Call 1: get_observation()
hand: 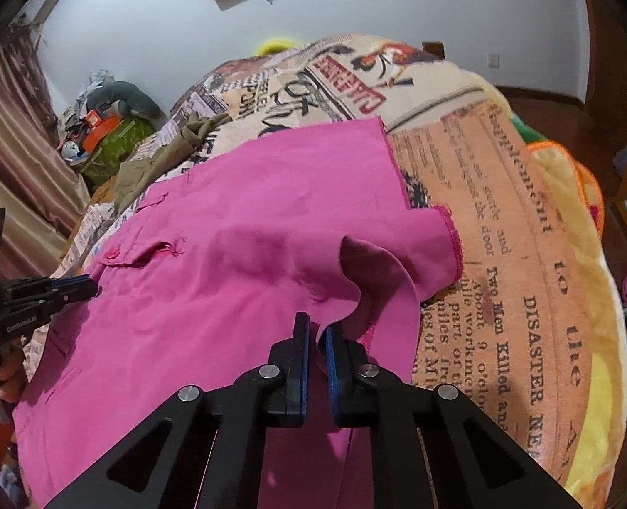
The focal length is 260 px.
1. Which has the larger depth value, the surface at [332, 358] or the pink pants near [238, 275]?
pink pants near [238, 275]
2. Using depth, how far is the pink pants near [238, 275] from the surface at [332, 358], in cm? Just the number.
7.8
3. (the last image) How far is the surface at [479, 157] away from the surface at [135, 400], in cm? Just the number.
31.3
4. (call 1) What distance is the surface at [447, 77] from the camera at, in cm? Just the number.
22.9
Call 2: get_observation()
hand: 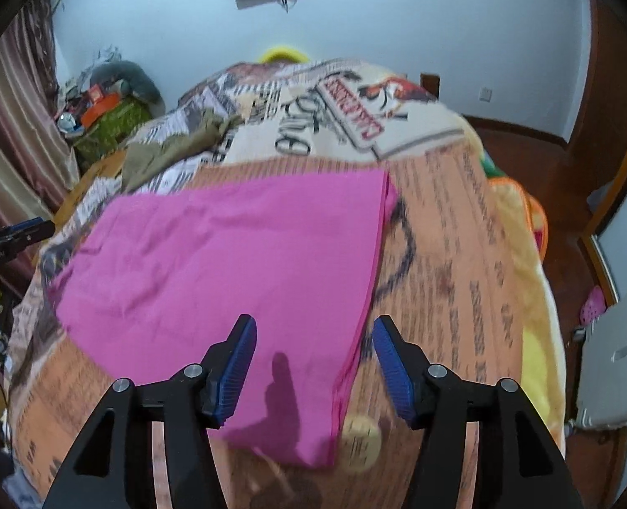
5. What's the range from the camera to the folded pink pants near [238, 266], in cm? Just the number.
20.4
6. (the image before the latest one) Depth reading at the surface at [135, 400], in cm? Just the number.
11.0
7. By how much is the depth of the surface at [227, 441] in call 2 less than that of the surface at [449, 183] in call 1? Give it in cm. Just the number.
6.3
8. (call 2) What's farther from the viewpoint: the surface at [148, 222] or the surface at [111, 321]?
surface at [148, 222]
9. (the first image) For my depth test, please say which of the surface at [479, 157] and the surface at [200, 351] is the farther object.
surface at [479, 157]
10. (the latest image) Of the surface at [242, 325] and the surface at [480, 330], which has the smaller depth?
surface at [242, 325]
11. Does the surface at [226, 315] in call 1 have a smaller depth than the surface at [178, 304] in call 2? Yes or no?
Yes.
